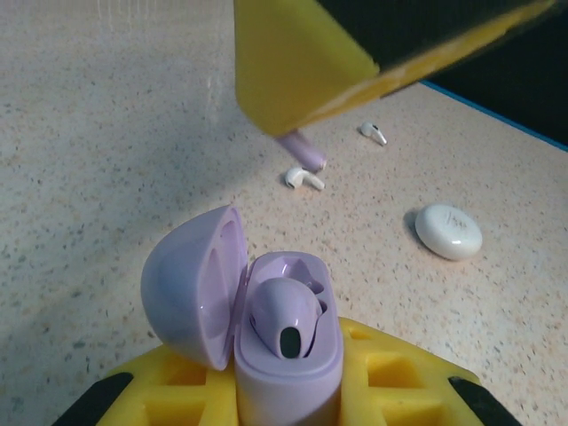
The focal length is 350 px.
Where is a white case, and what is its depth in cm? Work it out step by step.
Pixel: (448, 231)
Opposite edges: (416, 216), (480, 248)
Apparent size = sqrt((480 - 416)^2 + (248 - 216)^2) = 72 px
Real size: about 5.0 cm
Depth = focal length * real size / apparent size = 350 * 5.0 / 72 = 24.3 cm
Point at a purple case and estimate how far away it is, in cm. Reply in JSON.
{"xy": [288, 390], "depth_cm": 5.5}
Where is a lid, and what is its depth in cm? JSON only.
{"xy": [191, 284], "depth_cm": 5.6}
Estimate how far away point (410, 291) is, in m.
0.222
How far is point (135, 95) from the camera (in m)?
0.310
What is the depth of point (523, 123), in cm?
55.5
